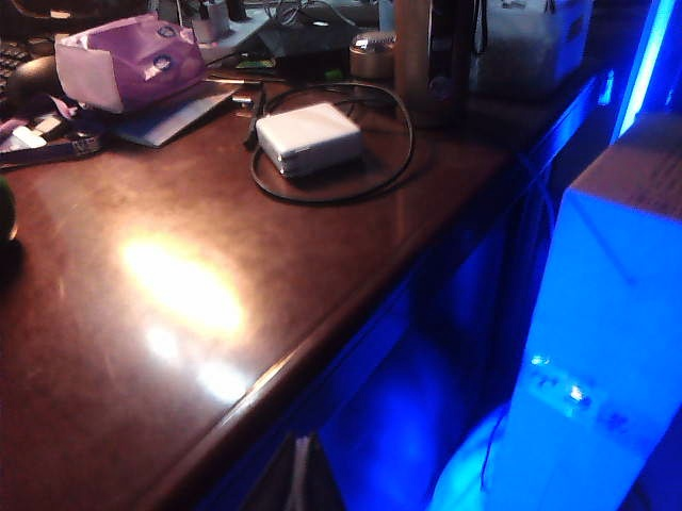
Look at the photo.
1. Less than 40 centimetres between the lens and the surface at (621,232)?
yes
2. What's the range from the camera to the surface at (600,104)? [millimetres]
around 619 millimetres
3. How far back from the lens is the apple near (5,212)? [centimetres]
around 34.8 centimetres
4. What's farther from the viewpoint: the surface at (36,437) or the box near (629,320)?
the box near (629,320)
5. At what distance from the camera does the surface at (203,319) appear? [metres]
around 0.293 metres
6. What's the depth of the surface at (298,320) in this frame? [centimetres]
around 28.6 centimetres
